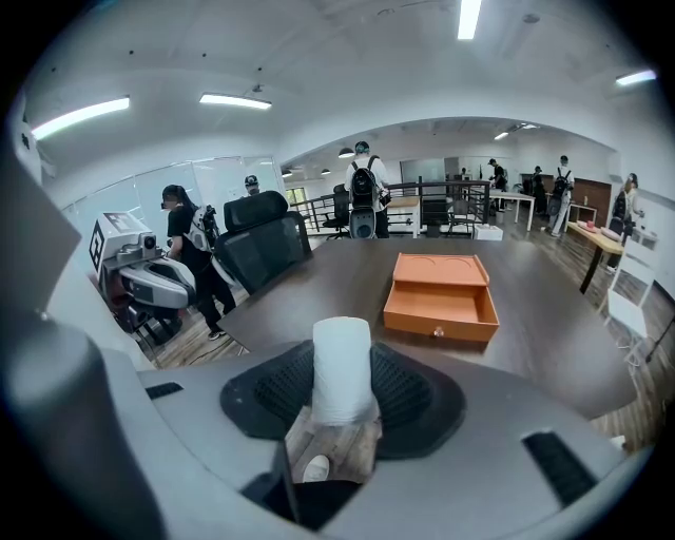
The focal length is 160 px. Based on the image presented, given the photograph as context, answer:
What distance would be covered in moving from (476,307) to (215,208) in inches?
151.07

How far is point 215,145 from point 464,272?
4.31m

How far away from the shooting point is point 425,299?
1.306ft

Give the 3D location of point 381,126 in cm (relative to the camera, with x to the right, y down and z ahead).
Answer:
(81.4, -274.5, 246.1)

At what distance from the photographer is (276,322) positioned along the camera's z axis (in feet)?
1.47

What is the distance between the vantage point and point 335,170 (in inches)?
175.31

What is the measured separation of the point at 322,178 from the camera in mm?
4560

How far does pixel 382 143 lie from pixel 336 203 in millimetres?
2822

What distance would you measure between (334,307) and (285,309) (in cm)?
16.9

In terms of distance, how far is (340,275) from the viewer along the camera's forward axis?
627mm

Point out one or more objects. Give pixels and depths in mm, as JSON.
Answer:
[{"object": "white roll", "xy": [343, 368], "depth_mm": 100}]

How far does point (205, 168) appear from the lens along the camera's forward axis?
226.9cm

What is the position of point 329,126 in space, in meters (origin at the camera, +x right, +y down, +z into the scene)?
(-0.221, -3.113, 2.851)

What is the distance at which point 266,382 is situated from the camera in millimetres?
63

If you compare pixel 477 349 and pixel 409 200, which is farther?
pixel 409 200

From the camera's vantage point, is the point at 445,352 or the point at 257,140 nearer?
the point at 445,352

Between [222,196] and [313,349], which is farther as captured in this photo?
[222,196]

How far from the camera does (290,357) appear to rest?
86 millimetres
